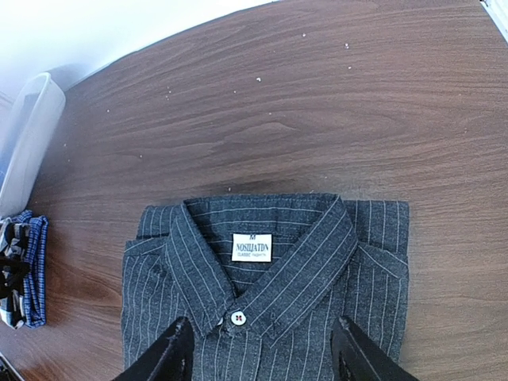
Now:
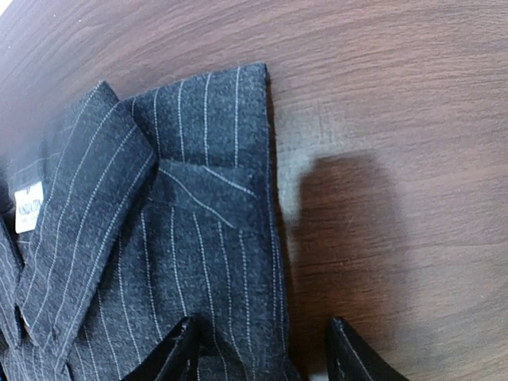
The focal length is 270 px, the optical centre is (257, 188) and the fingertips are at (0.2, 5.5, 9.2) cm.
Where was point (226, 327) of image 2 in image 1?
[378, 322]
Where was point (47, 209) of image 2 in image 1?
[295, 255]
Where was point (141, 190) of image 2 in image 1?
[352, 255]
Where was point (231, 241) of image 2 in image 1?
[393, 282]
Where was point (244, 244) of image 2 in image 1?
[401, 284]
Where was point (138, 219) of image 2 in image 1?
[347, 268]
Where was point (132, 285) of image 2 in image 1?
[337, 299]
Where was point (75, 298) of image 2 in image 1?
[302, 305]
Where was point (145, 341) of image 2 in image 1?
[330, 331]
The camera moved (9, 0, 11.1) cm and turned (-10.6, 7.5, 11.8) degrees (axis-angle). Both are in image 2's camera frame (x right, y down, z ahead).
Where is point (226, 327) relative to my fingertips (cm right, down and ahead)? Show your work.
In image 1: (378, 322)
Lens distortion: too large to triangulate
Depth: about 8.2 cm
Right of the camera: about -1.1 cm
Down from the camera: about 4.7 cm
Offset = (right, down, depth) - fingertips = (-1.1, 4.7, 8.2) - (0.2, 5.5, 9.2) = (-1.3, -0.8, -1.0) cm
Between the fingers? maybe
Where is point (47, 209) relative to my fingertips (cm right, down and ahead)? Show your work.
In image 1: (295, 255)
Lens distortion: too large to triangulate
Depth: about 8.5 cm
Right of the camera: about -8.4 cm
Down from the camera: about 0.8 cm
Offset = (right, down, depth) - fingertips = (-8.4, 0.8, 8.5) - (0.2, 5.5, 9.2) = (-8.6, -4.7, -0.7) cm
Between the fingers? no
